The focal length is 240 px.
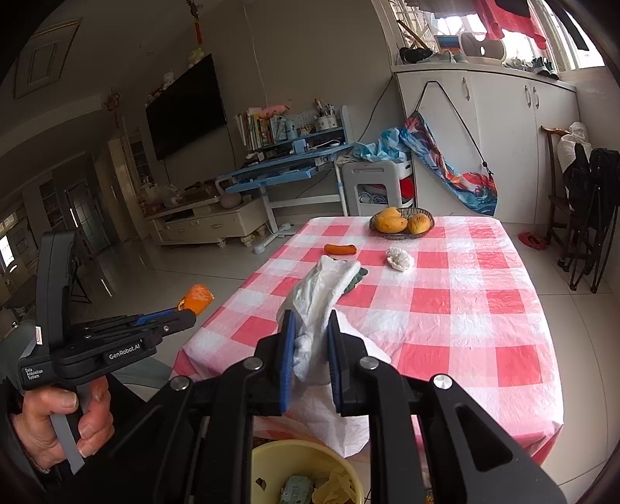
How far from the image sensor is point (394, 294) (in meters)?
0.330

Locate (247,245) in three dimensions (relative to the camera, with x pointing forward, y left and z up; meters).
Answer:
(1.785, 0.477, 0.113)

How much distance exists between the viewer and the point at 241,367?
72mm

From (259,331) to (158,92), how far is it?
2.787 meters

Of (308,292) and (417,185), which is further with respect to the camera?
(417,185)

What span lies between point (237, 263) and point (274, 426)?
1.330 metres

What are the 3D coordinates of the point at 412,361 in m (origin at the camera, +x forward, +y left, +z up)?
(0.222, -0.110, -0.108)

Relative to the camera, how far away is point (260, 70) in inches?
52.55

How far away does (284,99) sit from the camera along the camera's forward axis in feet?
4.681

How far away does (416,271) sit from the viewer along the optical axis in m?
0.361

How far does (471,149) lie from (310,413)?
135.4 cm

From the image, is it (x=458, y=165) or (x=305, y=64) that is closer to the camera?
(x=458, y=165)

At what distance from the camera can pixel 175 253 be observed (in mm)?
2169

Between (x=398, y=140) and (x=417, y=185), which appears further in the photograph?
(x=417, y=185)

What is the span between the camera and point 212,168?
78.90 inches

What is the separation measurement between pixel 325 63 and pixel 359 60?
23.1cm

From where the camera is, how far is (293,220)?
6.329 feet
